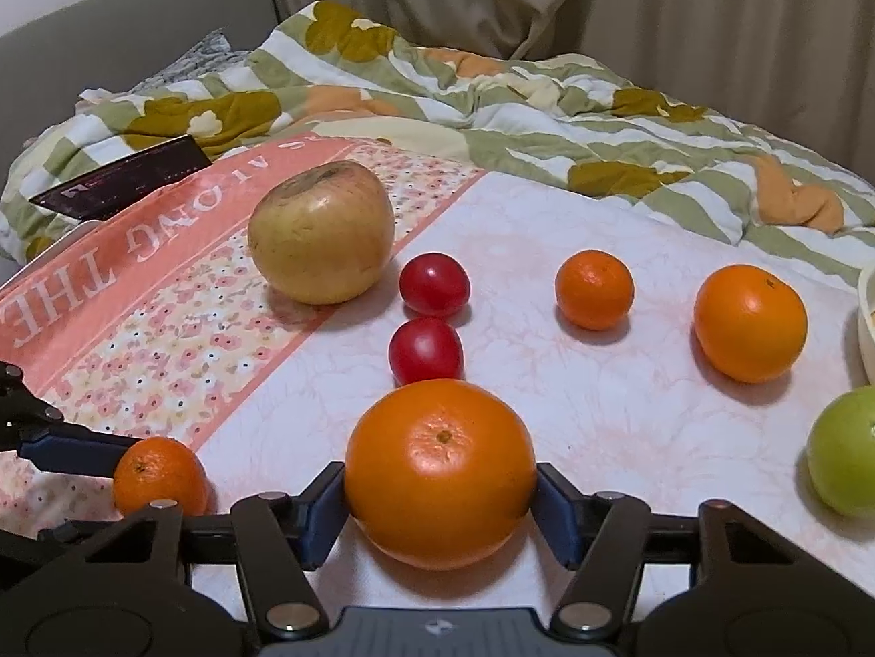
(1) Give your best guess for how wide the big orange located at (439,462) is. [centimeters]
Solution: Maybe 4.9 centimeters.
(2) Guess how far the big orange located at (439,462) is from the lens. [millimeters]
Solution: About 116 millimeters from the camera.
